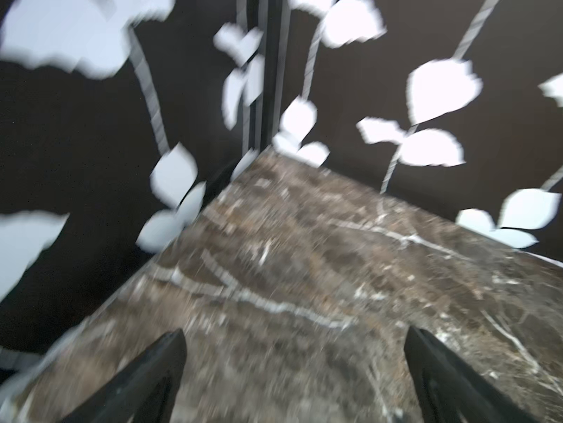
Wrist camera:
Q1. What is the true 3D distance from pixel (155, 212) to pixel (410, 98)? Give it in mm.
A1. about 456 mm

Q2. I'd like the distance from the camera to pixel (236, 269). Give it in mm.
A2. about 348 mm

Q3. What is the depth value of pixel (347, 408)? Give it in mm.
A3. about 254 mm

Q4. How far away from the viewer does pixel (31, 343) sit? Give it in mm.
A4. about 265 mm

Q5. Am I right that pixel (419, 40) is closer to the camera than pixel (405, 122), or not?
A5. yes

